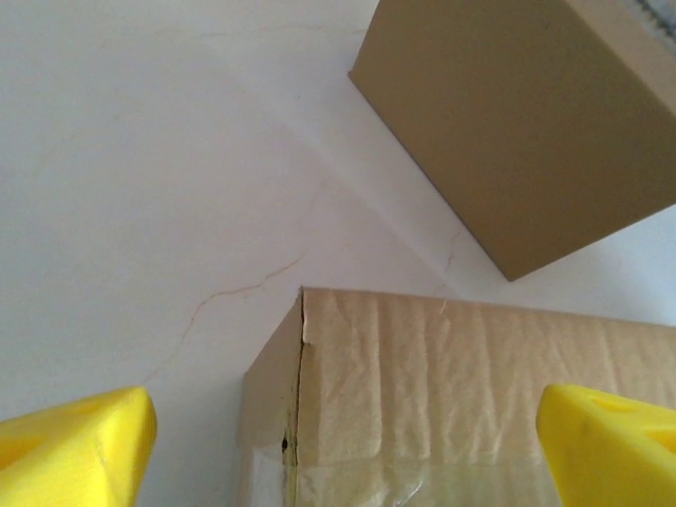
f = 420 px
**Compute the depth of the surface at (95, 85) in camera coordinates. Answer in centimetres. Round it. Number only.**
29

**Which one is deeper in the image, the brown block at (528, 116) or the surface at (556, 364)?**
brown block at (528, 116)

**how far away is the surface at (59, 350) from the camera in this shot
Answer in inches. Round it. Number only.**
9

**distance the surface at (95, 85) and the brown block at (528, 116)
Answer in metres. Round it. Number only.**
0.29

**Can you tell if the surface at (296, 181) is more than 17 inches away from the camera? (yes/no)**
No.

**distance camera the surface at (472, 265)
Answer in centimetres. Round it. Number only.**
33

